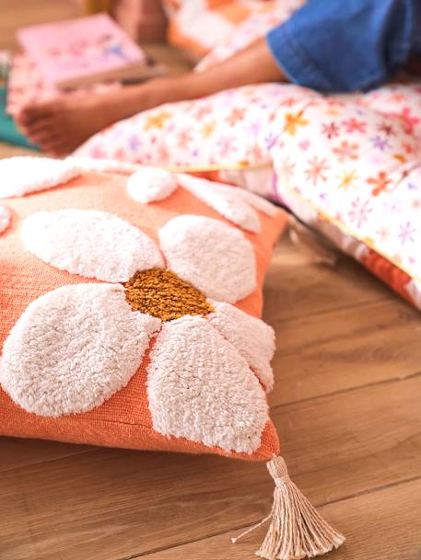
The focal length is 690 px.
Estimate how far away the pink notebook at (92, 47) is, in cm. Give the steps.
Endpoints: (17, 34), (151, 72)
Real size ≈ 30.5 cm
Size in pixels = √((151 - 17)² + (72 - 34)²) = 139 px
Depth = focal length × real size / size in pixels = 690 × 30.5 / 139 = 151.4 cm
